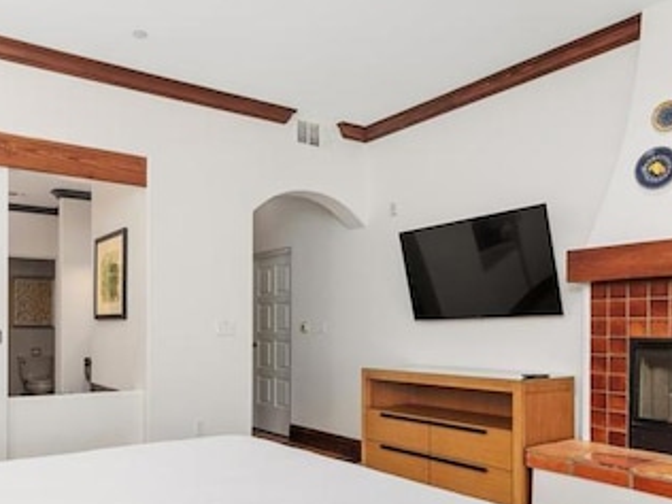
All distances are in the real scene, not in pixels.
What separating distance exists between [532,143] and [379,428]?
6.99 ft

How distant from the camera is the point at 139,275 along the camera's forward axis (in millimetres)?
4129

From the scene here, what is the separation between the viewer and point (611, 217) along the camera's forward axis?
3546 millimetres

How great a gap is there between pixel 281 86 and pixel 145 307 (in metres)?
1.74

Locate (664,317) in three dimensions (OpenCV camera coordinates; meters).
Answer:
(1.67, 0.36, 3.37)

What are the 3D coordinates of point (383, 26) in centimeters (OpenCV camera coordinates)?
(24, -120, 364)

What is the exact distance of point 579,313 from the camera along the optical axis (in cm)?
381

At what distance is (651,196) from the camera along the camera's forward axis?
3411 mm

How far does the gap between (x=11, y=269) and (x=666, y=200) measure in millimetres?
6221

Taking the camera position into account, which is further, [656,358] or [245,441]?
[656,358]

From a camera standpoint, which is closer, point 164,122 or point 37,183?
point 164,122

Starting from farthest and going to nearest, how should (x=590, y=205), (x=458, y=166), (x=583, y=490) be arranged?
(x=458, y=166) > (x=590, y=205) > (x=583, y=490)

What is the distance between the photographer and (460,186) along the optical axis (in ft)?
15.2

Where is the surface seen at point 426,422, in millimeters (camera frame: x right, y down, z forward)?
(573, 1110, 4032)

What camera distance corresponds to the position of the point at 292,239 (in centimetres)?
614

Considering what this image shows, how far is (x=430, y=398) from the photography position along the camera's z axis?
461cm

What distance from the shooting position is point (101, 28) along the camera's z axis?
3.54m

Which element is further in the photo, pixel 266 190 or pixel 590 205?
pixel 266 190

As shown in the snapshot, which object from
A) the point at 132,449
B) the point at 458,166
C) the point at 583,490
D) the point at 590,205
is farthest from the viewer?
the point at 458,166

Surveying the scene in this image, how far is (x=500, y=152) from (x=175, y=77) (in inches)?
86.7

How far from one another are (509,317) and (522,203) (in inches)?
29.2

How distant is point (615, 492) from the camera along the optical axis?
3.01 metres

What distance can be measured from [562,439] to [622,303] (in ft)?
2.73
